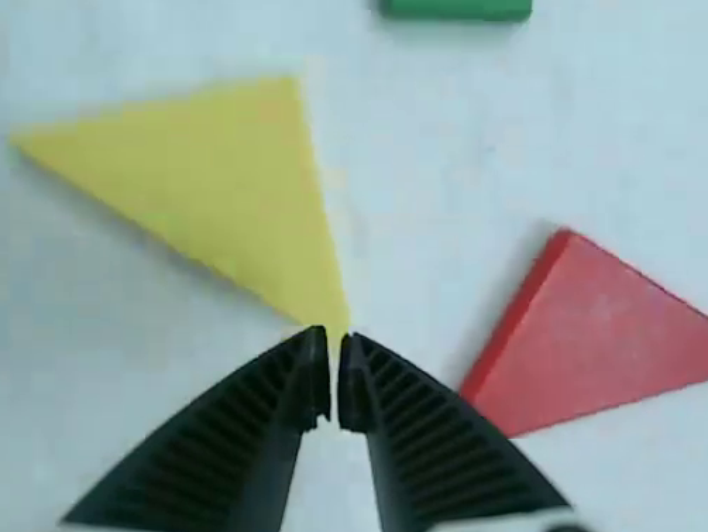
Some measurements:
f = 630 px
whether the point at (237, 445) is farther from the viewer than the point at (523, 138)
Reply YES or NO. NO.
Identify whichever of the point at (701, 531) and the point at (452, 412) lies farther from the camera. The point at (701, 531).
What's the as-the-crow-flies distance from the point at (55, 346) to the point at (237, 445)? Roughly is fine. That's roughly 8cm.
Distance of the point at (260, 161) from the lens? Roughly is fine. About 15cm.
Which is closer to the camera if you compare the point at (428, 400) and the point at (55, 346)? The closer one is the point at (428, 400).
